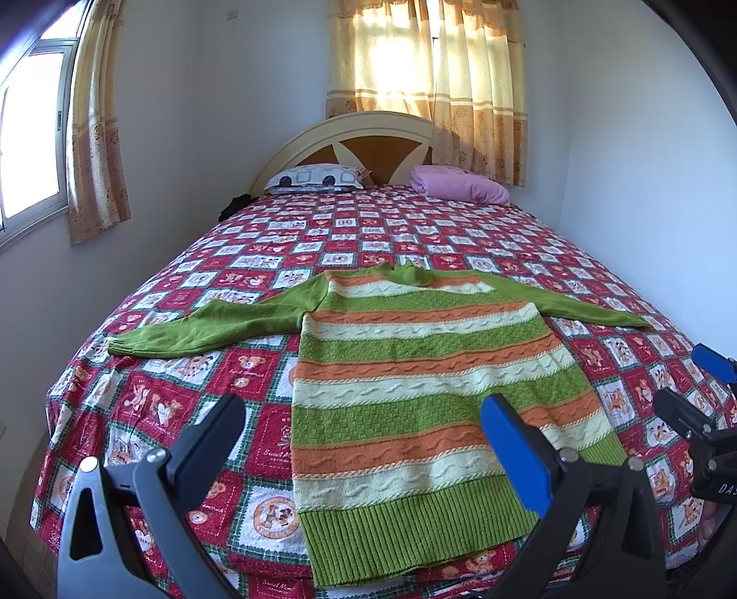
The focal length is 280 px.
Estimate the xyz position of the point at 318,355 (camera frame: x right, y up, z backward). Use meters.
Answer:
(-0.057, -0.058, -0.391)

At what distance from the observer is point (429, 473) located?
245 mm

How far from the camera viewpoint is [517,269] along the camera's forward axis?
2.197ft

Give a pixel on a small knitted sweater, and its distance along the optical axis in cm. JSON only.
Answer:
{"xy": [414, 382], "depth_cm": 34.2}

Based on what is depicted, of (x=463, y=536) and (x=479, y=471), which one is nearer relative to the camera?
(x=463, y=536)

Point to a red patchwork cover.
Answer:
[368,230]

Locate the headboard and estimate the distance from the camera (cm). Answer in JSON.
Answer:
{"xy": [349, 138], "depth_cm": 169.1}

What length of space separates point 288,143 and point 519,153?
173.4cm

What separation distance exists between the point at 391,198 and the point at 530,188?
4.516 feet

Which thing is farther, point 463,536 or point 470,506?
point 470,506

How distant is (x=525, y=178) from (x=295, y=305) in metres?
2.147

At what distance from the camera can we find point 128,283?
119.5 cm

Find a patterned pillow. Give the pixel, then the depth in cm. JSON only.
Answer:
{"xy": [318, 177], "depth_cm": 154.1}

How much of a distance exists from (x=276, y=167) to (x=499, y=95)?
5.783 ft

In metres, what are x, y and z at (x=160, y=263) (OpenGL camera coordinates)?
(-1.290, 0.324, -1.475)

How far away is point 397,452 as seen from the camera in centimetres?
26.5

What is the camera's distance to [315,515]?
0.208 m

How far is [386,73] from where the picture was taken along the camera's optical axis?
1.436 metres

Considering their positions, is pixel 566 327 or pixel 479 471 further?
pixel 566 327

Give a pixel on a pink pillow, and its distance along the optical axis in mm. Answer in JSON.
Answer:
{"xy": [460, 186], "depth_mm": 1396}

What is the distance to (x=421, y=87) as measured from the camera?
147.8 centimetres

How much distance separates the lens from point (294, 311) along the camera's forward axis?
47.5 centimetres
